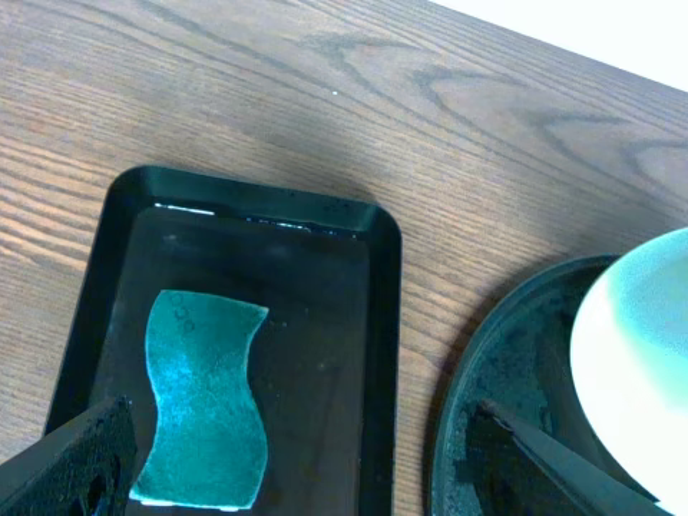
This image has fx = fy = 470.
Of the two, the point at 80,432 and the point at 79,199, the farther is the point at 79,199.
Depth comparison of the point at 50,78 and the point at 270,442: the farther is the point at 50,78.
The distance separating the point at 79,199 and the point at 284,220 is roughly 6 inches.
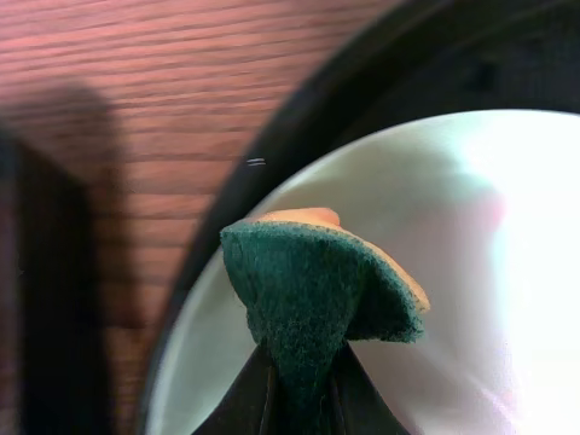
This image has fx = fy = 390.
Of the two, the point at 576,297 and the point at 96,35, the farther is the point at 96,35.
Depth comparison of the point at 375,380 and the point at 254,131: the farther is the point at 254,131.
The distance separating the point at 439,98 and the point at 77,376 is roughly 6 inches.
